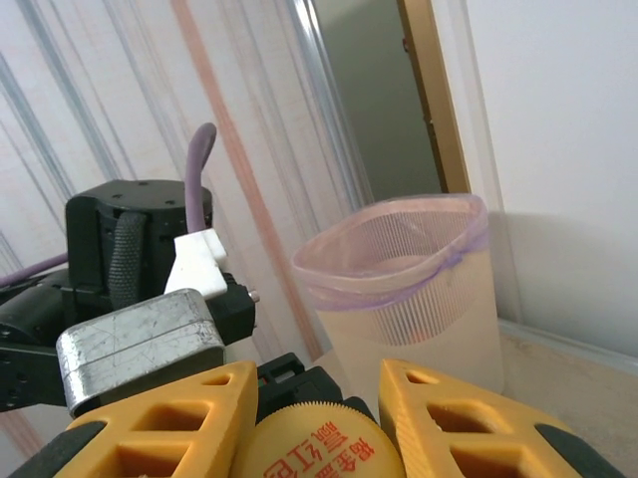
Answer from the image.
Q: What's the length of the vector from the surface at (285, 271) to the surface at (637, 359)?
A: roughly 24.8 inches
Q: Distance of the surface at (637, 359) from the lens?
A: I'd estimate 23.5 inches.
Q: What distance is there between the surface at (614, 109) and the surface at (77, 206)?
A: About 25.4 inches apart.
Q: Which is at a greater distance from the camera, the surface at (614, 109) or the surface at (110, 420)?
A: the surface at (614, 109)
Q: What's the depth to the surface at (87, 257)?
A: Looks like 8.0 inches.
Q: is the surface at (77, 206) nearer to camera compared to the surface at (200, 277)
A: No.
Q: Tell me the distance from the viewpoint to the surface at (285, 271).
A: That's 34.1 inches.
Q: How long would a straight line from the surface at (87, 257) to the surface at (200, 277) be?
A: Looks like 4.0 inches.
